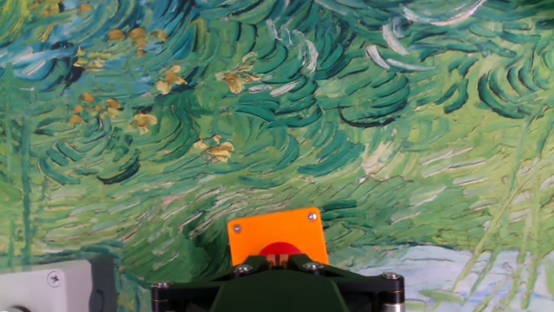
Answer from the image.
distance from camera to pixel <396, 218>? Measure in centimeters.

Its depth is about 36.0 centimeters.

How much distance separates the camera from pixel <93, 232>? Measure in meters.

Looks like 0.367 meters.

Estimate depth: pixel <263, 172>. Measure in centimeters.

Somewhere near 36.7 centimeters.

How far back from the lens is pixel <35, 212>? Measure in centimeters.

Looks like 37.0 centimeters.

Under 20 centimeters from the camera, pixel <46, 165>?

No.

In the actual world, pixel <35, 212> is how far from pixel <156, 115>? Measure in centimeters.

I get 14.6 centimeters.

